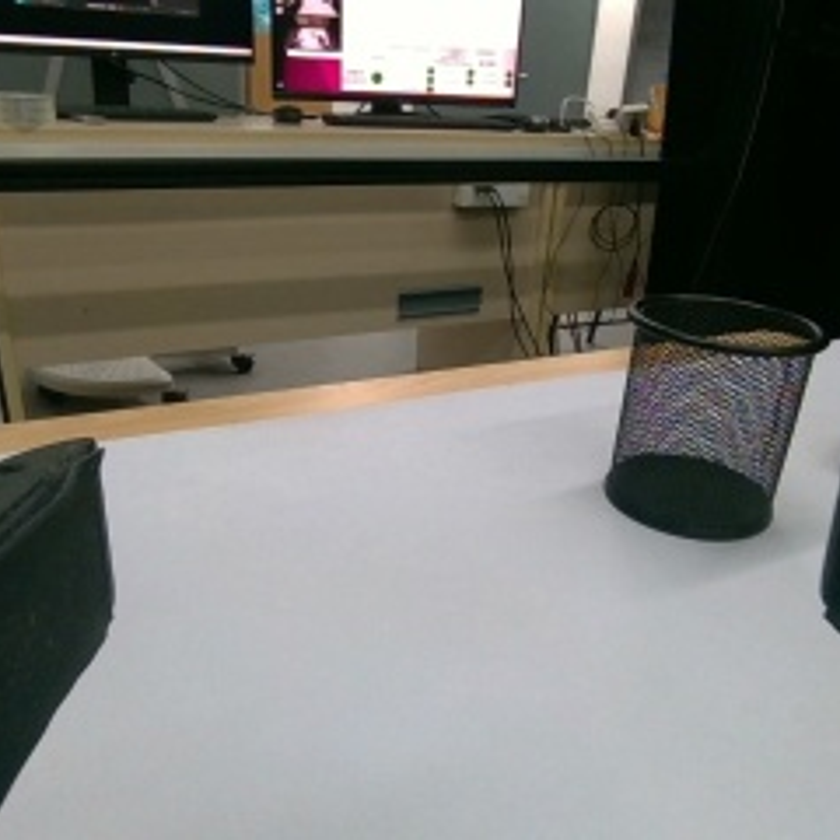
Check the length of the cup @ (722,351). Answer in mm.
126

